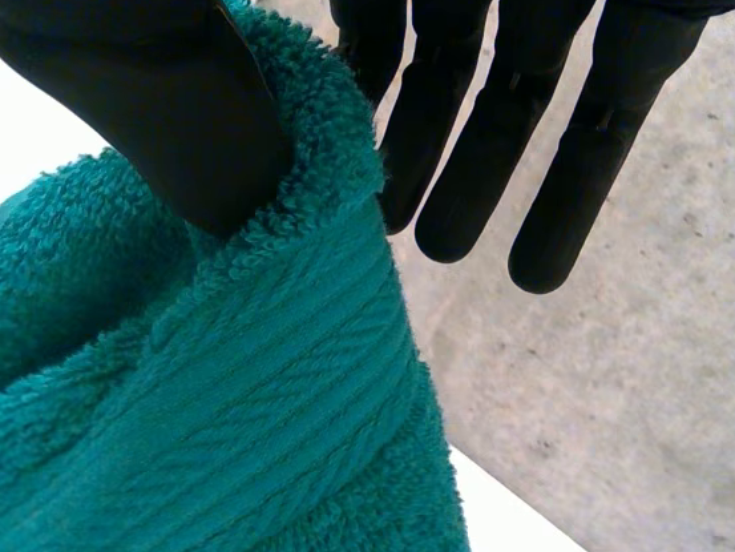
**Question:** What's the camera's distance to pixel (463, 361)? Roughly is fine. Write numbers in words.
**Answer:** seven hundred seventeen millimetres

**Question:** So how far away from us is pixel (443, 301) in this picture? Roughly is fine. Write numbers in words.
**Answer:** seven hundred thirty-six millimetres

**Question:** Range to pixel (439, 266)? Roughly is fine. Write numbers in words.
**Answer:** seven hundred forty-three millimetres

**Question:** distance from camera to pixel (717, 265)? Roughly is fine. Write numbers in words.
**Answer:** five hundred eighty-four millimetres

**Question:** Let me know the depth of pixel (4, 80). Roughly is fine. Write numbers in words.
**Answer:** six hundred eighty-six millimetres

**Question:** If I'm looking through this camera, how far away is pixel (533, 409)? Roughly is fine. Write numbers in words.
**Answer:** six hundred sixty-nine millimetres

**Question:** How far into the scene is pixel (497, 402), counting from the camera? Roughly is fine. Write numbers in words.
**Answer:** six hundred ninety-one millimetres

